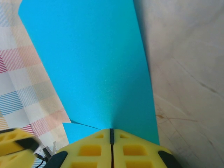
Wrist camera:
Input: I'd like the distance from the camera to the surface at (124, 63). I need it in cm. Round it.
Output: 6 cm
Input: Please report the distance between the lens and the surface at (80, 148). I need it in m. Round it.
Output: 0.07 m
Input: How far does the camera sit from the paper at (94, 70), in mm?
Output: 81 mm
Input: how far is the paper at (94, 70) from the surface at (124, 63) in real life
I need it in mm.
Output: 24 mm
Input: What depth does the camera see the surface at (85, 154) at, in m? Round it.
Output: 0.07 m
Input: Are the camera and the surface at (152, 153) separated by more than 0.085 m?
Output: no
